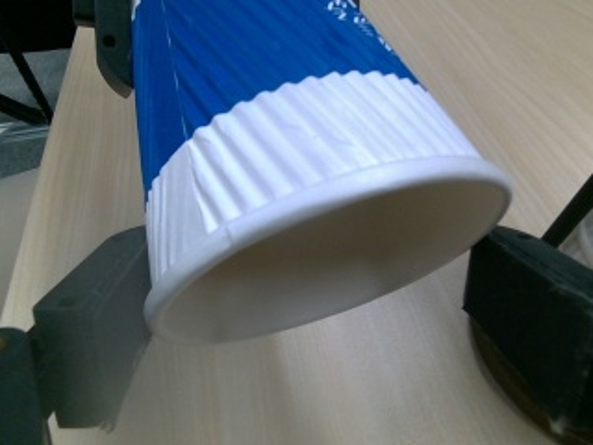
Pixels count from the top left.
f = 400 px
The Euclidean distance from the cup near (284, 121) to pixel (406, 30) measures 0.373 metres.
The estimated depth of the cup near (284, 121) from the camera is 0.071 metres.
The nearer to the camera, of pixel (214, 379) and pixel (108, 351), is pixel (108, 351).
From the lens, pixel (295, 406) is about 0.179 metres away.
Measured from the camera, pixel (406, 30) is 0.388 metres away.
